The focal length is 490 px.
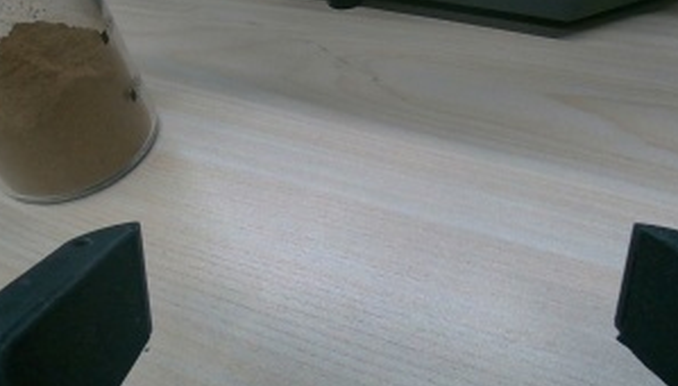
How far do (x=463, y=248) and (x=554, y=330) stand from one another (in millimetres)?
41

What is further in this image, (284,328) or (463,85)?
(463,85)

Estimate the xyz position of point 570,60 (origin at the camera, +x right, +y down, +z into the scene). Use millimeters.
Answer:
(120, -69, 257)

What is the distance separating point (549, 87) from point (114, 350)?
22.9cm

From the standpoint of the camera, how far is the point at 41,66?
17.8cm

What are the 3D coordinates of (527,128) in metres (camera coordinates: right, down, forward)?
(0.085, -0.029, 0.223)

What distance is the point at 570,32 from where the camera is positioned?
0.28 m

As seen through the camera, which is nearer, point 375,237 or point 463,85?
point 375,237

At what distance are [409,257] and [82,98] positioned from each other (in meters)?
0.14

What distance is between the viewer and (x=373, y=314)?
0.540 ft

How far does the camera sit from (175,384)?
152 mm

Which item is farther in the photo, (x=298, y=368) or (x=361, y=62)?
(x=361, y=62)

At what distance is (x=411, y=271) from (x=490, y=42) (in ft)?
0.53

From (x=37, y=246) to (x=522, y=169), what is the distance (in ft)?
0.66

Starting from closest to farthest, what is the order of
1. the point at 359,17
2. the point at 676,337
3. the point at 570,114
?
the point at 676,337 < the point at 570,114 < the point at 359,17

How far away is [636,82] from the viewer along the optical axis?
9.44 inches

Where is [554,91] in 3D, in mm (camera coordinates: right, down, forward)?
(105, -49, 240)

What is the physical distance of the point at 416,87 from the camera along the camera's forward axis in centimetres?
25.2

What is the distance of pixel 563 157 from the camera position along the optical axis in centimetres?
20.8

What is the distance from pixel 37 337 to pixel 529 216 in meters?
0.17

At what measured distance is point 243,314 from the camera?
168 mm

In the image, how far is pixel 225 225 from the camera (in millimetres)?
197

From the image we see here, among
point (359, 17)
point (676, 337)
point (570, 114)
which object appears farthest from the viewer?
point (359, 17)
